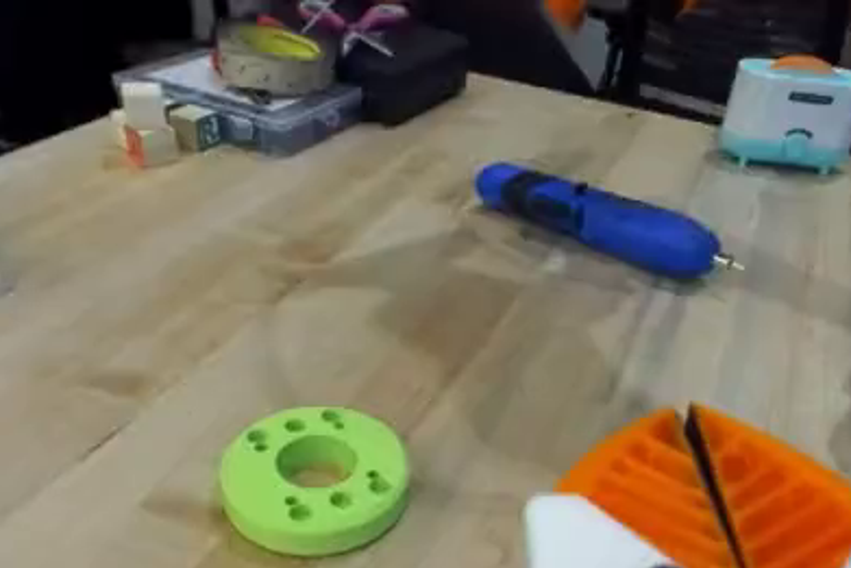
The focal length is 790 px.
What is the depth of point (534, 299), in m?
0.553
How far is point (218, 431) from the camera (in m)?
0.413
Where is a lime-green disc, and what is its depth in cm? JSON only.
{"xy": [314, 466], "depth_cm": 39.5}
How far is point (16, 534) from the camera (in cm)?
34.7
